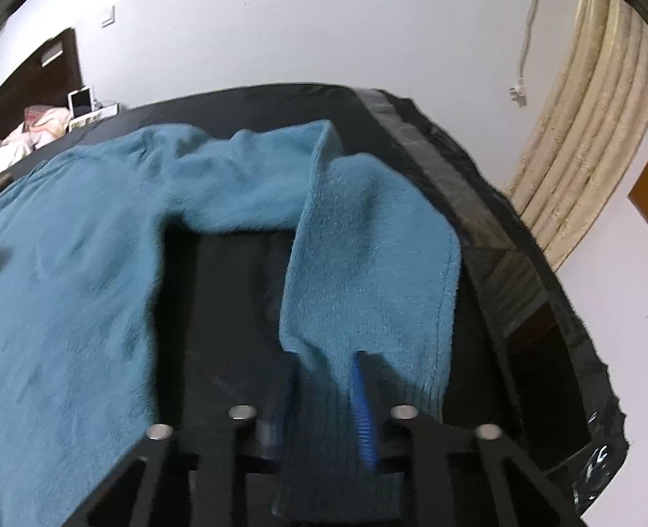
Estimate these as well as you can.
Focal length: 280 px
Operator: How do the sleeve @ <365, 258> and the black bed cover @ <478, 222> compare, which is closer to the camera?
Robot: the sleeve
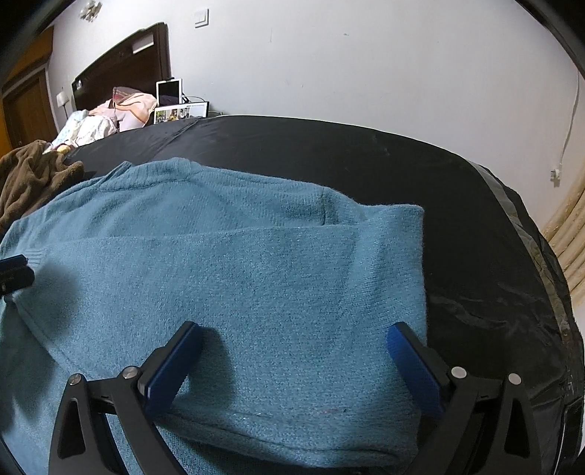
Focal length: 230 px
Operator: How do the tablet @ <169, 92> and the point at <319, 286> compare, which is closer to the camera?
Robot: the point at <319, 286>
